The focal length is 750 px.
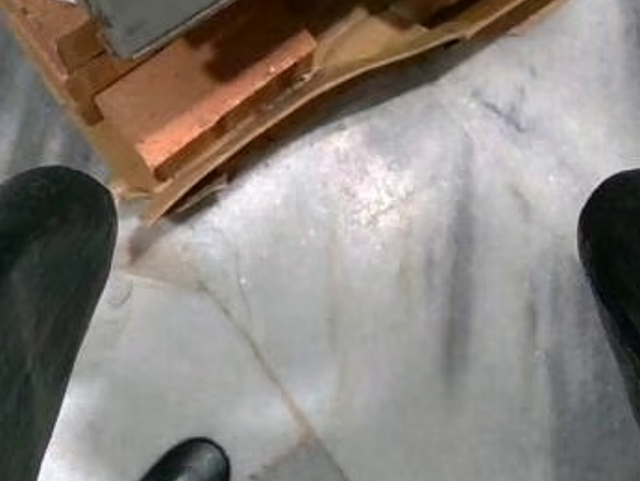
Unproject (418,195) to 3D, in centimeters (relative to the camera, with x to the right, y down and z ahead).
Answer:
(9.5, -4.5, 73.7)

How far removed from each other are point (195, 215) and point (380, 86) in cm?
22.7

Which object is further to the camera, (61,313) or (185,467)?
(185,467)

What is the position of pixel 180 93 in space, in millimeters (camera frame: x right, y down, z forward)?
(-126, -132, 658)

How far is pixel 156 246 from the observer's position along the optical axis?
0.694 m

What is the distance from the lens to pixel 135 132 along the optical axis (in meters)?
0.647

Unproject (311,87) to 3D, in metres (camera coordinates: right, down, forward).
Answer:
(-0.008, -0.139, 0.674)

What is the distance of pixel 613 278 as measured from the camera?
0.094 meters

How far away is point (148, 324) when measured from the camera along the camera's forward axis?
682 mm

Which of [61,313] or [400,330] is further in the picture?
[400,330]

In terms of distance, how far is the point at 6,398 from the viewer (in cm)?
7.3

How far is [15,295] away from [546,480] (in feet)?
2.303

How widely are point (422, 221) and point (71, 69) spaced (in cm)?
35.3

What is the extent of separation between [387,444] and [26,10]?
474 mm

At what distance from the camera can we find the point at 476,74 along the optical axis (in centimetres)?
76.7

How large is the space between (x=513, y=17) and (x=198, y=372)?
1.583 ft

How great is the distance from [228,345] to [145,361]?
0.247 ft

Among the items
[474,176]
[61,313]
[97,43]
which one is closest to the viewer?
[61,313]

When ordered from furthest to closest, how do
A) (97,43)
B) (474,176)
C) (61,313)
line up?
1. (474,176)
2. (97,43)
3. (61,313)

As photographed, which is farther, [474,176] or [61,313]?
[474,176]

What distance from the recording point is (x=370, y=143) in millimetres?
739

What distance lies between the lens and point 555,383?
72.0cm

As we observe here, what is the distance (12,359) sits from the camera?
0.073m
